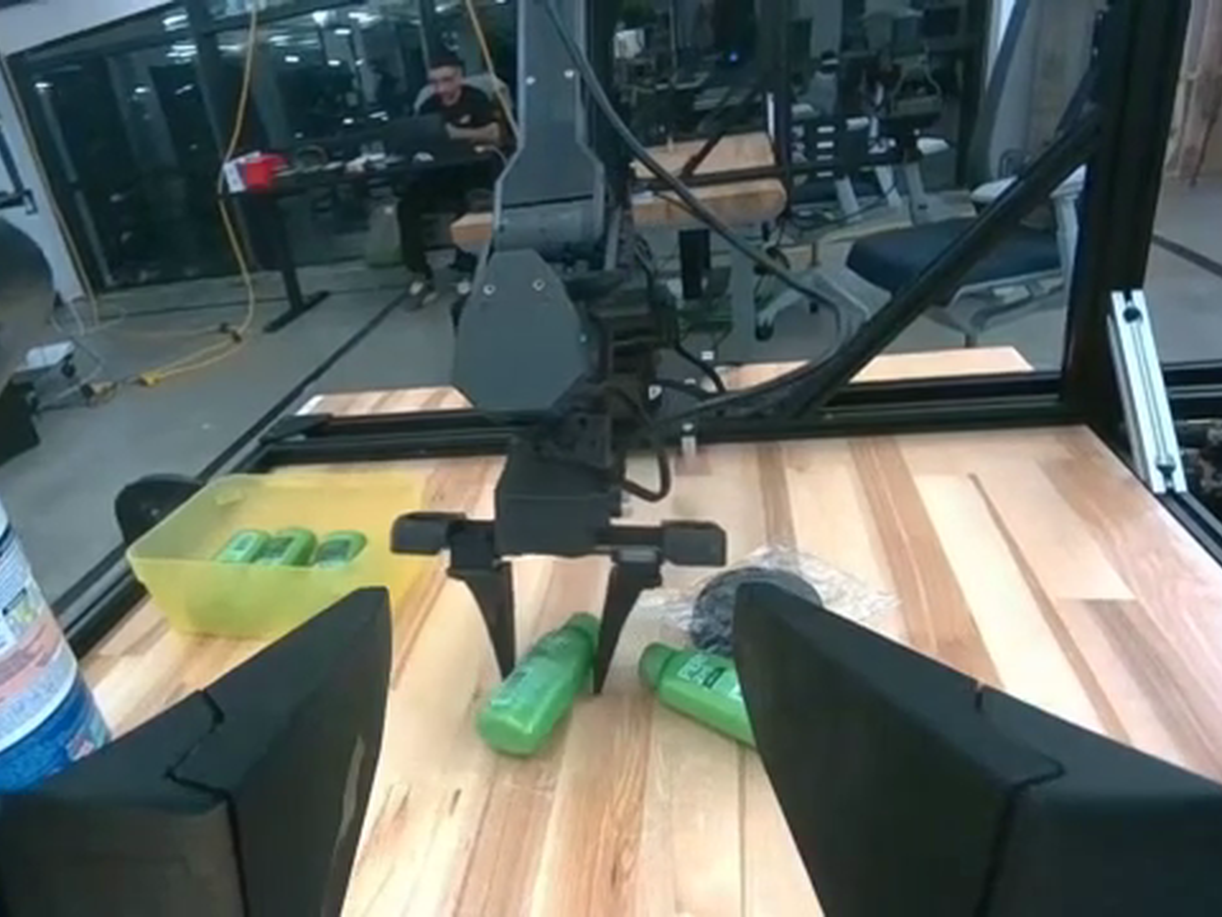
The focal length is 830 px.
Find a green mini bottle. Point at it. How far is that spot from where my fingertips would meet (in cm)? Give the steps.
Where the fingertips would meet: pixel (572, 611), depth ≈ 11.0 cm
Green mini bottle: pixel (518, 722), depth ≈ 42.5 cm
Forward = object depth - fingertip depth = 42.5 - 11.0 = 31.5 cm
Right of the fingertips ≈ 0.1 cm
Down from the fingertips ≈ 11.2 cm
Straight-line distance = √(forward² + right² + down²) = √(31.5² + 0.1² + 11.2²) = 33.4 cm
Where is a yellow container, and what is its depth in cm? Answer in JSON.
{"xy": [227, 599], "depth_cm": 56.3}
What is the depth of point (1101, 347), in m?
0.625
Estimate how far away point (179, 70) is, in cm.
458.3
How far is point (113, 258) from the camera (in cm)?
508.8
